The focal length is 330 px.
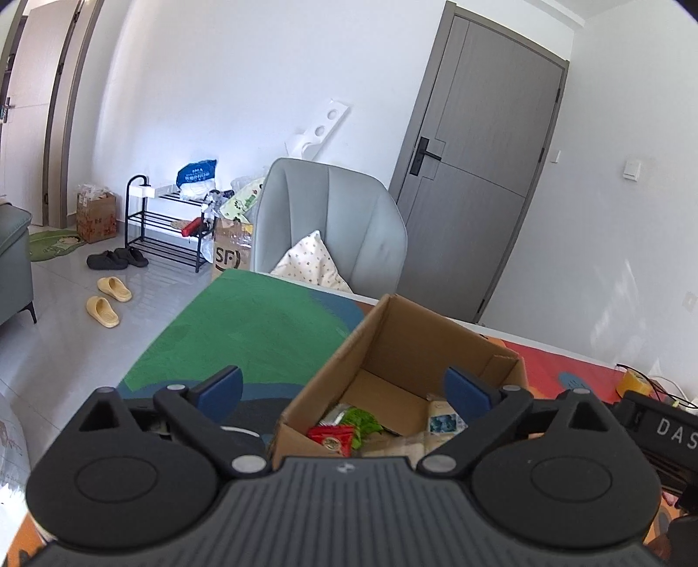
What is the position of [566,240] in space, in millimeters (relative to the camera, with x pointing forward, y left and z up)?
(1294, -1077, 247)

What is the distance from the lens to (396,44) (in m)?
1.402

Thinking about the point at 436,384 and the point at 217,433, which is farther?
the point at 436,384

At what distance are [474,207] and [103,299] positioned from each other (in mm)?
2066

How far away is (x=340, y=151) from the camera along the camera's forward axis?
5.564 feet

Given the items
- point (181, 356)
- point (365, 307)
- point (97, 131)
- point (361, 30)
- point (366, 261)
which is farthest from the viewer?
point (97, 131)

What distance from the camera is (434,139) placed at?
1.627 m

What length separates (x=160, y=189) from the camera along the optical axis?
1.650 meters

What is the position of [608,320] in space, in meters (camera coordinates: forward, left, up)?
(0.916, -0.992, -0.108)

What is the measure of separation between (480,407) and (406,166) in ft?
5.882

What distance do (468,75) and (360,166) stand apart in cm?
85.8

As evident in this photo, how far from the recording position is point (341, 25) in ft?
4.484

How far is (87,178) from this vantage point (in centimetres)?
178.4

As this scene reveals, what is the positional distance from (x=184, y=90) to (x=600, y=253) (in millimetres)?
2390

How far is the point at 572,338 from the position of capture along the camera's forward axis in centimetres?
111.0

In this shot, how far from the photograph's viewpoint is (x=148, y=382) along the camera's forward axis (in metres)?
0.251

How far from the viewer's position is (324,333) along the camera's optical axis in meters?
0.407

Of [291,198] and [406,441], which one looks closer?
[406,441]

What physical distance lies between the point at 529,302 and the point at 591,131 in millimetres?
987

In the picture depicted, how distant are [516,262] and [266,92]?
5.799 ft

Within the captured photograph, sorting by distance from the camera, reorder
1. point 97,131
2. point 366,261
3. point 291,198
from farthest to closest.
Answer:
point 97,131 > point 366,261 > point 291,198

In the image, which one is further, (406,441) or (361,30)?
(361,30)

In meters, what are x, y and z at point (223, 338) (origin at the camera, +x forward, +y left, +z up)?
(0.341, 0.134, -0.051)
